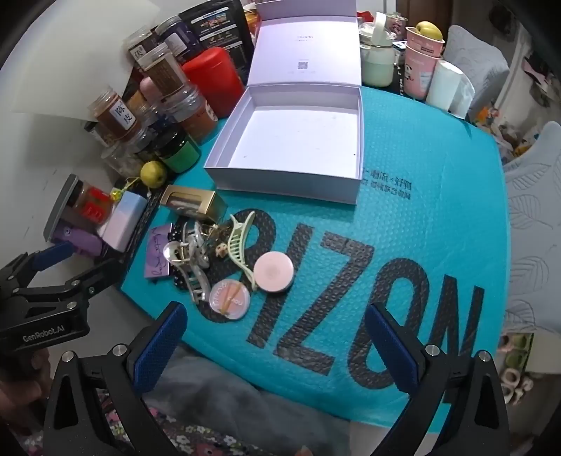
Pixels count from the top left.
Input: Pick the farther one: the spot at <270, 53> or the spot at <227, 352>.
Output: The spot at <270, 53>.
Input: What depth does the camera see the spot at <297, 362> at? A rough figure will do. Write numbers in words.
Output: Twenty-three centimetres.
Input: Say how far the spot at <225, 280> is from the spot at <227, 352>. A rough figure will do. Write numbers in words.
Output: Ten centimetres.
Input: Tell me the distance from the viewpoint to the spot at <225, 280>. A rough figure will do. Write numbers in words.
Output: Twenty-eight centimetres.
Input: Who is nearer to the camera, the spot at <421, 86> or the spot at <426, 199>?
Output: The spot at <426, 199>.
